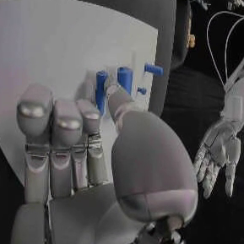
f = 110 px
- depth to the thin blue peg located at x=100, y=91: 5 in
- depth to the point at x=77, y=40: 4 in
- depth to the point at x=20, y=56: 2 in
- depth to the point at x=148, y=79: 12 in
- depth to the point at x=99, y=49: 5 in
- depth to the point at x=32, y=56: 3 in
